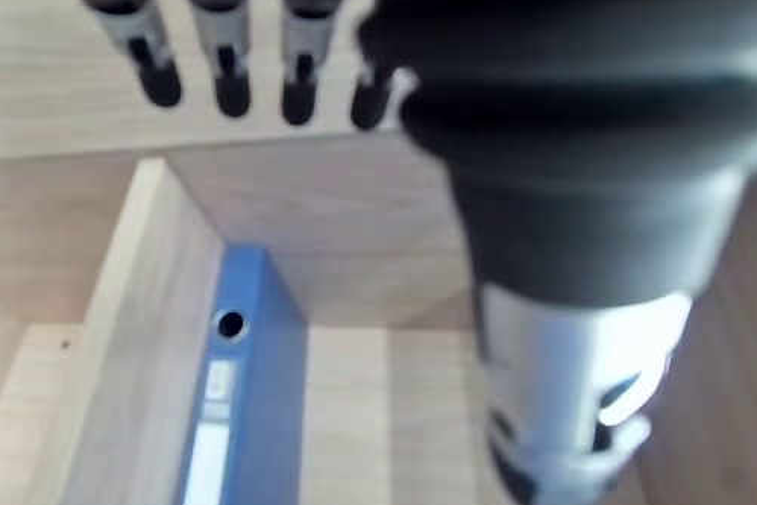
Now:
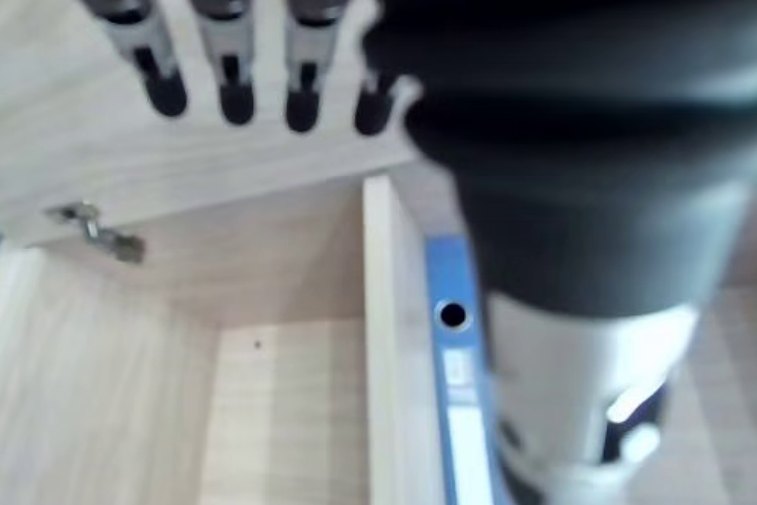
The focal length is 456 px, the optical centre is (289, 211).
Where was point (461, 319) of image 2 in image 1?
[239, 328]
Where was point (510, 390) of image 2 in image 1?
on the gripper
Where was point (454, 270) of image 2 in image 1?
[245, 276]
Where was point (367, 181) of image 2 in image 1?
[142, 162]
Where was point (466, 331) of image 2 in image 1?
[240, 342]
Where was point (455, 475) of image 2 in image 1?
[187, 498]
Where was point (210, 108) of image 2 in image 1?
out of view
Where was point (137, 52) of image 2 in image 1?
on the gripper
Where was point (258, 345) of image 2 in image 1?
[66, 344]
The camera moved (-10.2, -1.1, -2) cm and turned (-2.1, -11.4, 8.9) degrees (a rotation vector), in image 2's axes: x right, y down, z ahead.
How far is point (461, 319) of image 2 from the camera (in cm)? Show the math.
Same point in image 1: (239, 328)
Lens distortion: small
With the camera's turn undone = (239, 328) rotated by (2.1, 11.4, -8.9) degrees = (347, 310)
Shift in x = 347 - 461 = -114 px
Pixels from centre = 347 - 289 = 58 px
Depth = (focal length * move right - pixels from centre * move ahead) / shift = (456 * (-10.2) - 58 * (-2)) / (-114) = (-4651.2 - (-116)) / (-114) = -4535.2 / (-114) = 39.8 cm
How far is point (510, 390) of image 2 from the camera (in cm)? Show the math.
Same point in image 1: it moves with the camera, so can't triangulate
Depth by eye ≈ 7.9 cm
